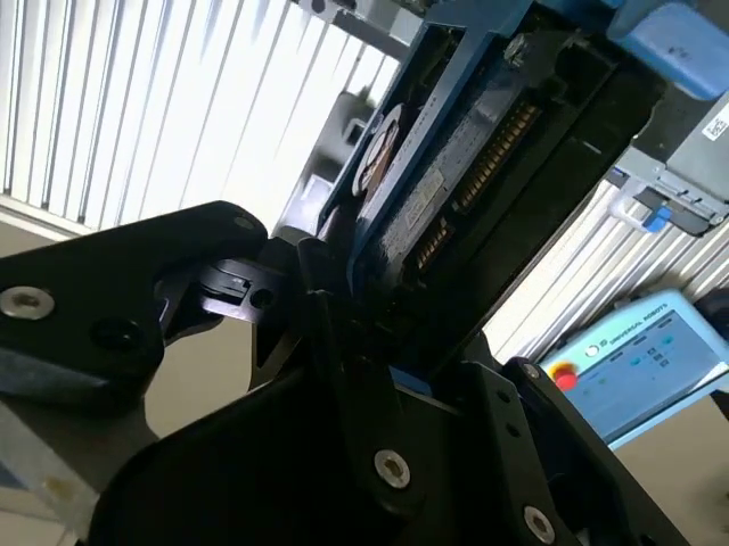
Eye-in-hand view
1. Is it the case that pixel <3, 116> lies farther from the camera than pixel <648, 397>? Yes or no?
no
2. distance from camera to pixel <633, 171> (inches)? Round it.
13 in
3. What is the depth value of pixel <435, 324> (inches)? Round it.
4 in
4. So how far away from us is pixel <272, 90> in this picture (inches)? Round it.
18 in
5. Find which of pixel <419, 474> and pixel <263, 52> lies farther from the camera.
pixel <263, 52>
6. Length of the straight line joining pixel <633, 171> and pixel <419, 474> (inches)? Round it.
13 in
